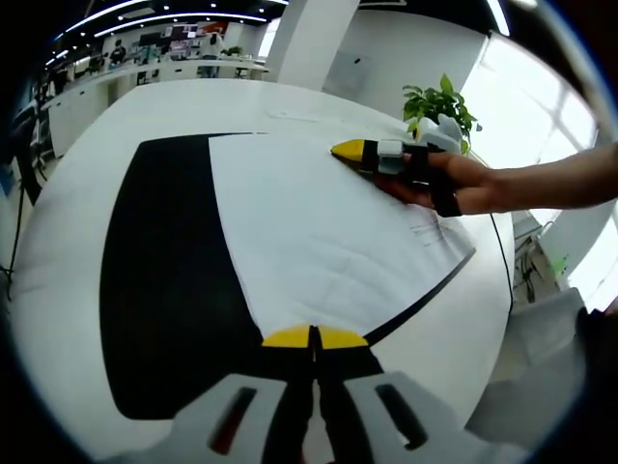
[INFO] shallower of the spot at pixel x=395, y=123 and the spot at pixel x=172, y=188: the spot at pixel x=172, y=188
[INFO] shallower of the spot at pixel x=280, y=284 and the spot at pixel x=455, y=156: the spot at pixel x=280, y=284
[INFO] shallower of the spot at pixel x=410, y=76 and the spot at pixel x=428, y=311: the spot at pixel x=428, y=311
[INFO] the spot at pixel x=179, y=153 distance from lens: 20.5 cm
[INFO] distance from the spot at pixel x=395, y=123 to the spot at pixel x=428, y=311: 121.3 cm
